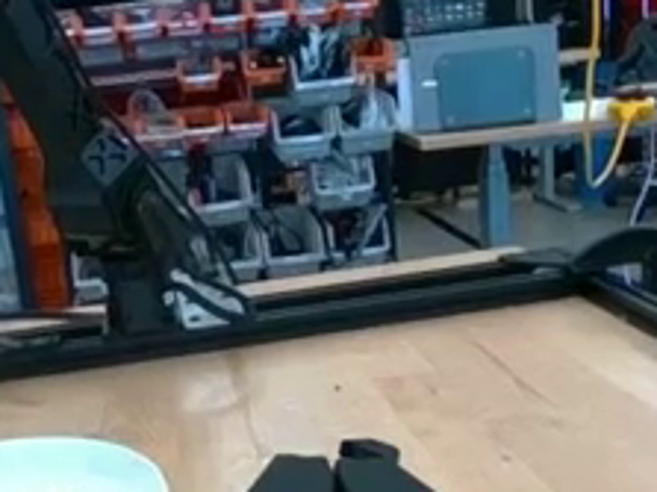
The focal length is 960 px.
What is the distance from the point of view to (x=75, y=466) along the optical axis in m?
0.524

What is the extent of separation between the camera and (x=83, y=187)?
688mm

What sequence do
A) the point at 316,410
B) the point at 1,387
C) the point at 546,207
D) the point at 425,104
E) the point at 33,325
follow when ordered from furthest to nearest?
1. the point at 546,207
2. the point at 425,104
3. the point at 33,325
4. the point at 1,387
5. the point at 316,410

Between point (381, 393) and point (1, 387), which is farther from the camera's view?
point (1, 387)

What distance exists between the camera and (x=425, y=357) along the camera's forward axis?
0.689 metres

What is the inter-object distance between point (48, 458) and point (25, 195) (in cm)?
177.2

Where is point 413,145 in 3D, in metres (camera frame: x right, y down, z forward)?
(0.177, -0.213, 2.119)

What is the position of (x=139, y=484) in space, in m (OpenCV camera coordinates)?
(-0.101, 0.127, 0.491)

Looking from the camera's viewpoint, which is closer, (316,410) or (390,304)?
(316,410)

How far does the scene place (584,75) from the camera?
2.445m

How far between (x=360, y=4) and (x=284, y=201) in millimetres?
460

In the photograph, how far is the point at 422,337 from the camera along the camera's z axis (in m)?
0.731

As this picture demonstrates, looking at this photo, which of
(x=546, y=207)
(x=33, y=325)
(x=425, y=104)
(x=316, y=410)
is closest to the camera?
(x=316, y=410)

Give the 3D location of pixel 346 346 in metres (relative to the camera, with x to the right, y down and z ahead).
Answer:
(0.011, 0.077, 0.723)

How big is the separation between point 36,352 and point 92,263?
0.086 m

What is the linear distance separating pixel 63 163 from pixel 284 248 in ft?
4.977

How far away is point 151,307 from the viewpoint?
2.447ft

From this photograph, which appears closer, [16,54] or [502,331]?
[16,54]

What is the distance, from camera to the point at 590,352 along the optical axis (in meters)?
0.676

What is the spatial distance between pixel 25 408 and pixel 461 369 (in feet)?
1.005

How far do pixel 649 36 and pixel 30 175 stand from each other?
2.332 m

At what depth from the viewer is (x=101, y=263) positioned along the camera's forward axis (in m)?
0.738

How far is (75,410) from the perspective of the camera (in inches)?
25.23
